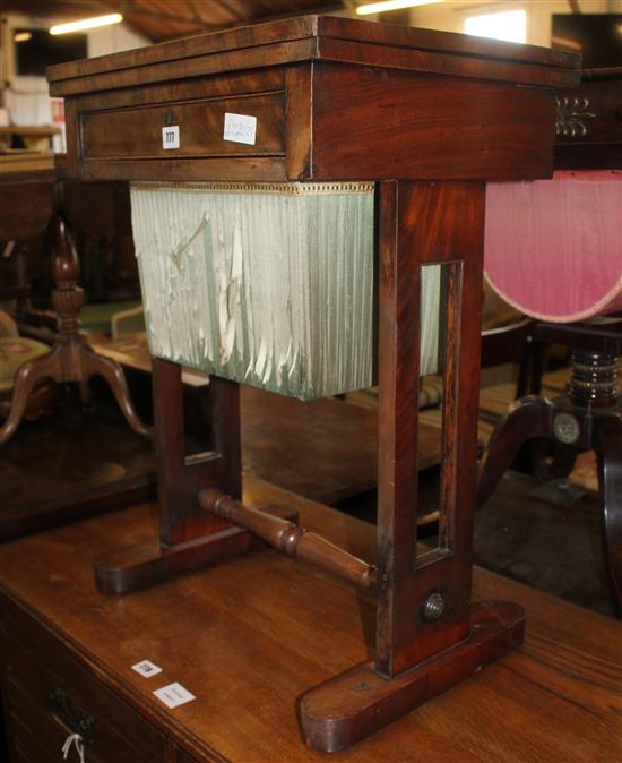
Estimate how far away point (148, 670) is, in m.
1.155
